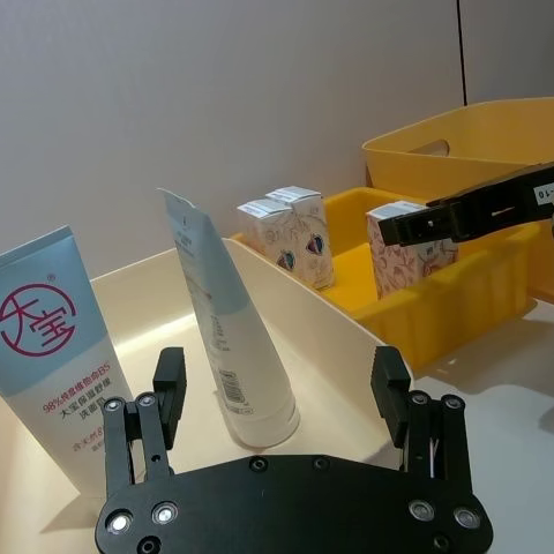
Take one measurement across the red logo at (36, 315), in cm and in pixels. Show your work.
True size ~ 3.8 cm
Endpoints: (36, 284), (36, 356)
Apparent size = 356 - 284 = 72 px
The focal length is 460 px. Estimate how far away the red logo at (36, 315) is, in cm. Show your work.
Depth = focal length * true size / apparent size = 460 * 3.8 / 72 = 24.3 cm
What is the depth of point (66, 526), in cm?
28.7
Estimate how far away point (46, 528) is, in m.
0.289
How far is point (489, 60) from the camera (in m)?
0.570
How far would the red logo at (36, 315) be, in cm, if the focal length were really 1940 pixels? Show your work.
Depth = focal length * true size / apparent size = 1940 * 3.8 / 72 = 102.4 cm
